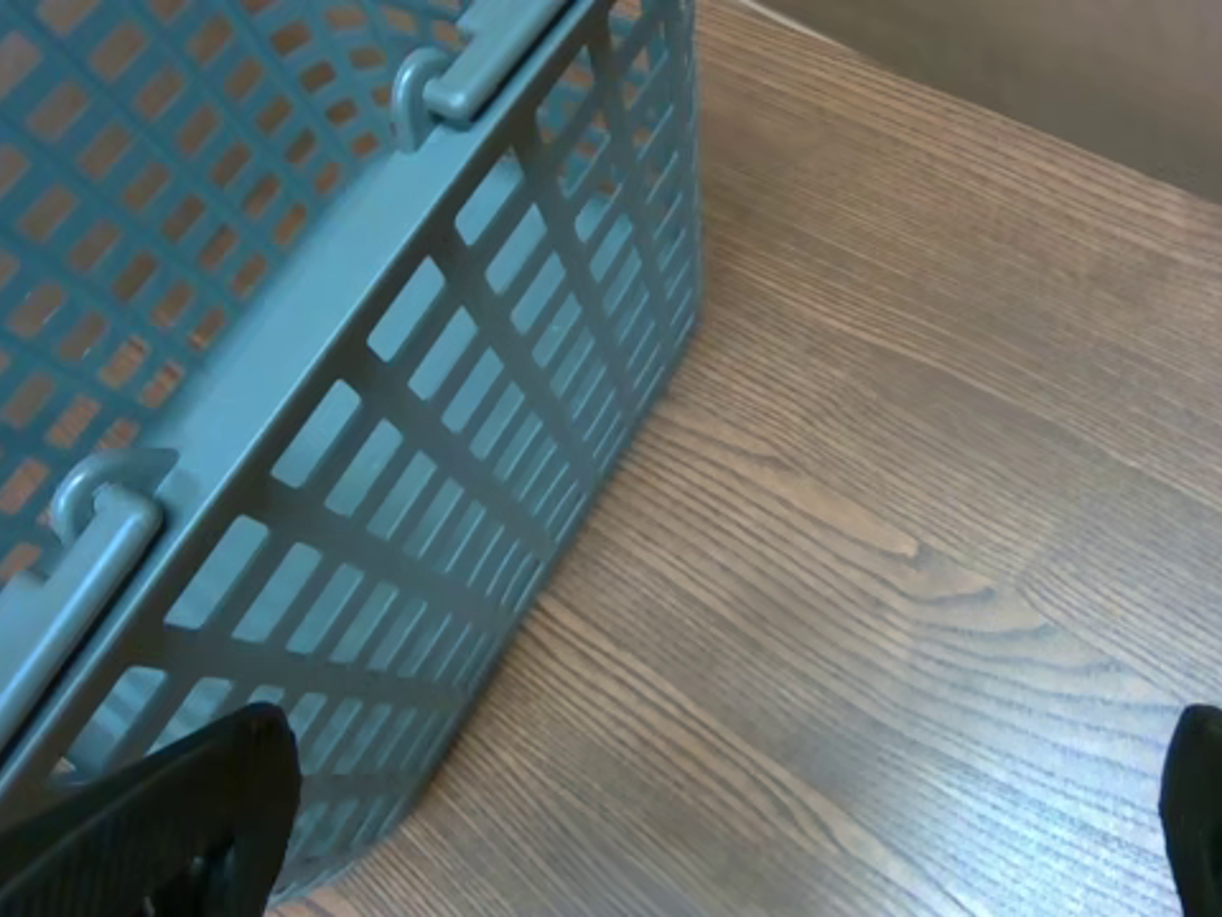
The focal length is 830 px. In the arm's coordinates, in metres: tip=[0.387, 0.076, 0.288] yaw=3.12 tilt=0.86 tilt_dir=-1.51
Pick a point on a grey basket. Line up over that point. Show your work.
Grey basket: pixel (324, 314)
Going straight down, the gripper lands at: (771, 798)
Gap right in the image ≈ -0.077 m
Gap up in the image ≈ 0.079 m
Image right, in the arm's axes = (cos(yaw), sin(yaw)) = (cos(3.12), sin(3.12)) = (-1.000, 0.022)
Image up, in the arm's axes = (-sin(yaw), cos(yaw)) = (-0.022, -1.000)
Move = gap right · image right + gap up · image up = -0.077 · (-1.000, 0.022) + 0.079 · (-0.022, -1.000) = (0.075, -0.081) m
Goal = tip + move = (0.387, 0.076) + (0.075, -0.081) = (0.462, -0.005) m
Distance to move = √(0.075² + (-0.081)²) = 0.110 m
Lined up to begin with (within 0.02 m)? 0.110 ≥ 0.02, so no
